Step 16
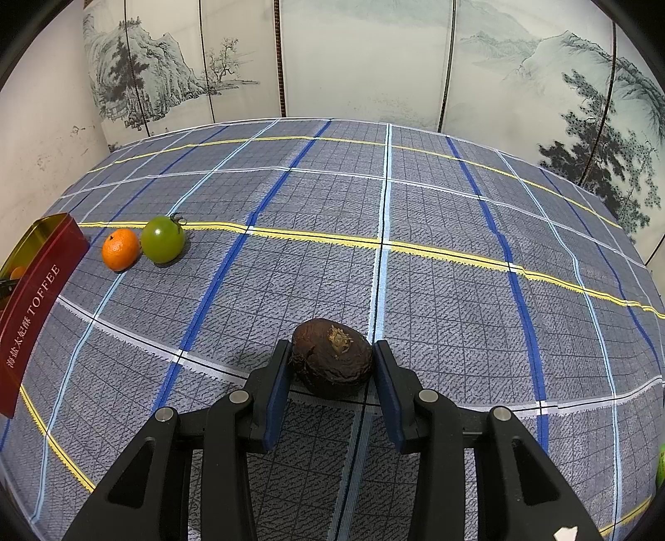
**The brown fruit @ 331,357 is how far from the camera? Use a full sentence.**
The brown fruit @ 331,357 has a depth from the camera of 10.1cm.

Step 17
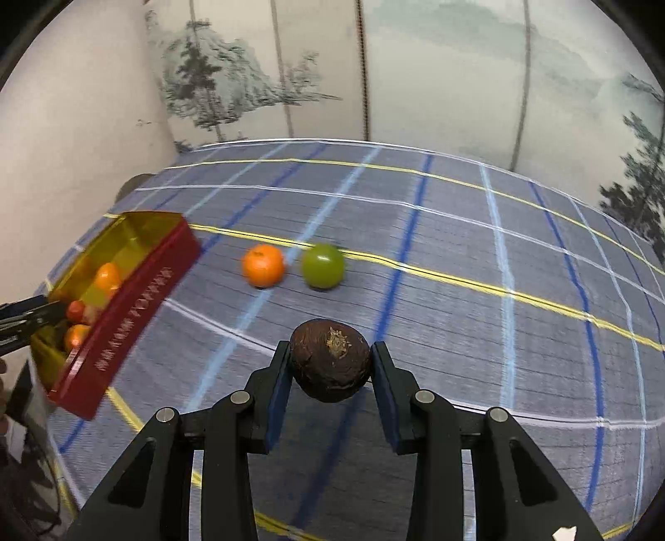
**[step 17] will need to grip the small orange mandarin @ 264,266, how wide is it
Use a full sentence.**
Side to side, the width of the small orange mandarin @ 264,266 is about 3.8cm.

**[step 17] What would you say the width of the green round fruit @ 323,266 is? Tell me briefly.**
Width-wise, the green round fruit @ 323,266 comes in at 3.4cm.

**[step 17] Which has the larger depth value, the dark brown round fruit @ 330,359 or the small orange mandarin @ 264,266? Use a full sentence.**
Of the dark brown round fruit @ 330,359 and the small orange mandarin @ 264,266, the one sitting further away is the small orange mandarin.

